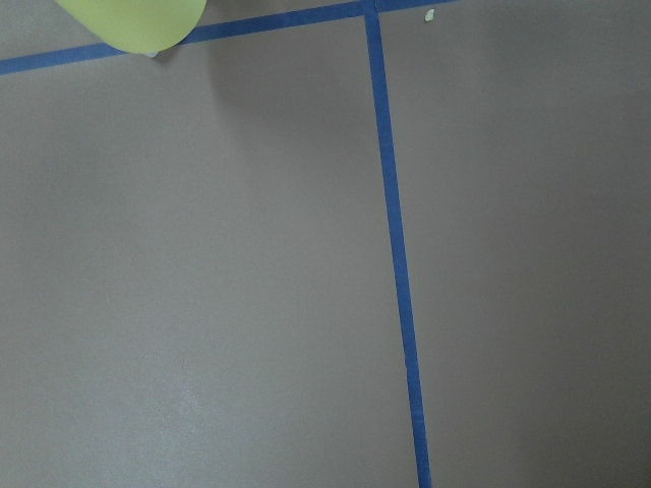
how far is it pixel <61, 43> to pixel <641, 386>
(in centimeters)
Roughly 49.3 cm
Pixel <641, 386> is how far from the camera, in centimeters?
Roughly 35.6 cm
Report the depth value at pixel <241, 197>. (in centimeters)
Roughly 34.5 cm
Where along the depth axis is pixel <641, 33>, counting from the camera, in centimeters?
Roughly 31.4 cm
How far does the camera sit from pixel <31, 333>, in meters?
Roughly 0.370 m
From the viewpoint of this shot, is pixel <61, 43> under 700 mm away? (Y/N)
Y
